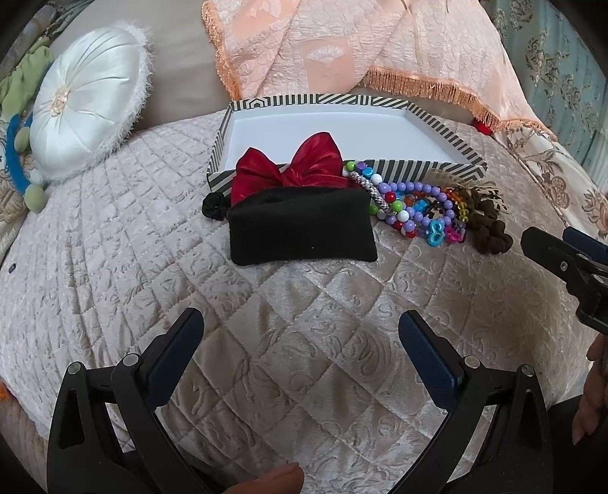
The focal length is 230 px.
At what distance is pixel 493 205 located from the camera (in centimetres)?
19.4

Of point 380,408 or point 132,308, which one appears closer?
point 380,408

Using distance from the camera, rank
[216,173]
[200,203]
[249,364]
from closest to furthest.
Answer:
[249,364] → [216,173] → [200,203]

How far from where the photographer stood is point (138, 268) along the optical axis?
0.165 metres

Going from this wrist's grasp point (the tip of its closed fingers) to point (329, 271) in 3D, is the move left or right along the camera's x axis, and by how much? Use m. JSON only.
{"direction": "right", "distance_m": 0.020}

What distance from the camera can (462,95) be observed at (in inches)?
14.37

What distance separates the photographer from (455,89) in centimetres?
35.1

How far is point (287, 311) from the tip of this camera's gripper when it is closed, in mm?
18

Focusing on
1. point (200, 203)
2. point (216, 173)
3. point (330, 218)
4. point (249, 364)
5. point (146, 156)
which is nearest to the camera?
point (249, 364)

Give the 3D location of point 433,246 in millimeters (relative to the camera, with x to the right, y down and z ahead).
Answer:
(113, -2, 178)

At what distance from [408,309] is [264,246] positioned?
0.106 meters

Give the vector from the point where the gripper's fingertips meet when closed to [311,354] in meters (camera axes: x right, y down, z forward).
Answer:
(0.006, 0.027, -0.003)

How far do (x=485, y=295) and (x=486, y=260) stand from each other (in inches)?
1.61

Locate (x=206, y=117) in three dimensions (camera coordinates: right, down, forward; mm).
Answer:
(-193, -266, 395)

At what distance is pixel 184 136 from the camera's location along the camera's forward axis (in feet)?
1.090

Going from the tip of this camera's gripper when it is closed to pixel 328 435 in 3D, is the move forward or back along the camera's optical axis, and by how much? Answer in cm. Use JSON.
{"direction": "back", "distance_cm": 3.2}

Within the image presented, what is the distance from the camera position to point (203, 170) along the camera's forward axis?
0.256 metres

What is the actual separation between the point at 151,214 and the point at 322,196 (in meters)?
0.186

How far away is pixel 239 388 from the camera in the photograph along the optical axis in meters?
0.114

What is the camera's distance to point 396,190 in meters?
0.213

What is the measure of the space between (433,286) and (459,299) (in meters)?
0.025

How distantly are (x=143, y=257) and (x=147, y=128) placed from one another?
435mm

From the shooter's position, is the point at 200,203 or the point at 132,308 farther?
the point at 200,203

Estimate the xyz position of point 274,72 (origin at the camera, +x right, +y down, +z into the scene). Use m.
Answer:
(-0.054, -0.356, 0.374)

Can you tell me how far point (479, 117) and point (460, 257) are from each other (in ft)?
1.822

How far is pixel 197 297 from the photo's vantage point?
0.150 meters

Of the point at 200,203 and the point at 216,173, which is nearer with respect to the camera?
the point at 216,173
